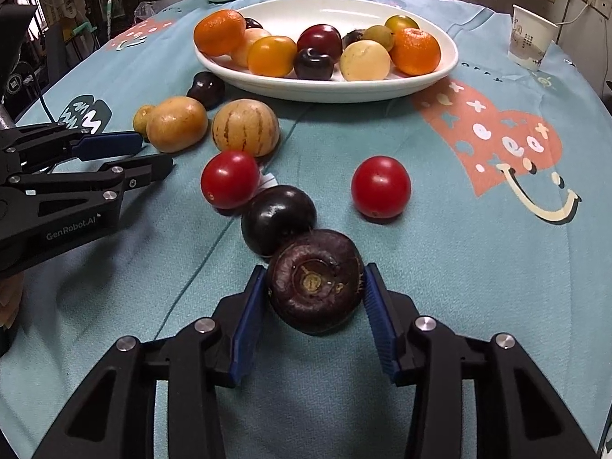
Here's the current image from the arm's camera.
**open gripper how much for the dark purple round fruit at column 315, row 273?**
1.5 inches

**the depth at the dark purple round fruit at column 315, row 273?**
4.2 inches

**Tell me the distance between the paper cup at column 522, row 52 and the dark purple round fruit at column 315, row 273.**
15.8 inches

